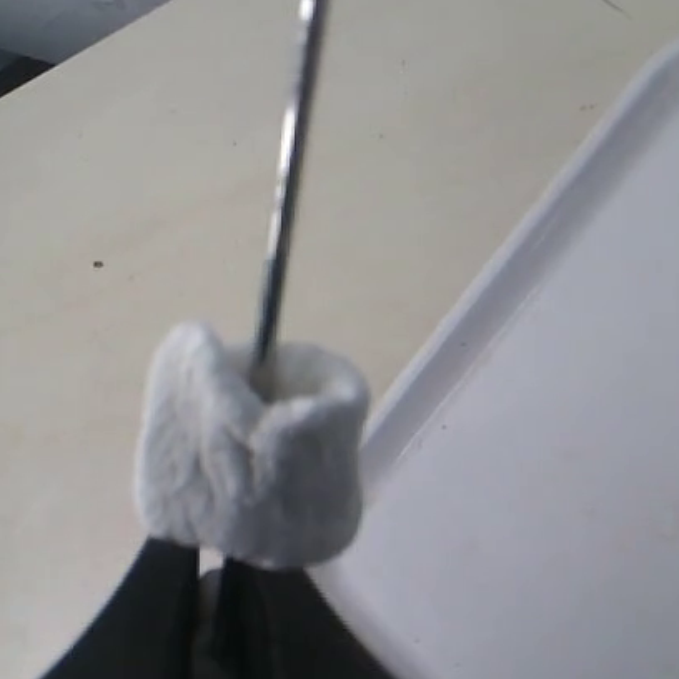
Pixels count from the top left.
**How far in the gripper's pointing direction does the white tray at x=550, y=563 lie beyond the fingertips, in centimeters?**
Roughly 12.0 centimeters.

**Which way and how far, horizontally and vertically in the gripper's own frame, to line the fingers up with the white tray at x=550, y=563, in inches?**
Right 4.2 inches; down 3.2 inches.

